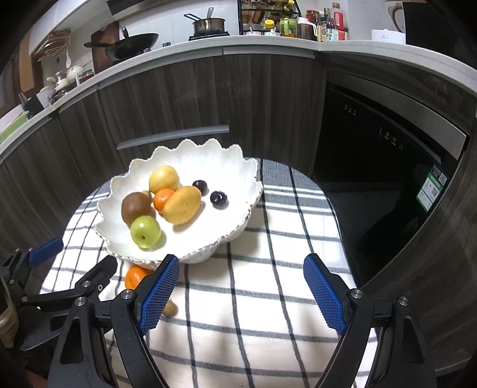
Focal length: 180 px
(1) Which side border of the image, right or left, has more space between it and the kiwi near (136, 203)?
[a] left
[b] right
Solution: [b] right
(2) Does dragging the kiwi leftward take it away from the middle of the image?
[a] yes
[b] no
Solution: [a] yes
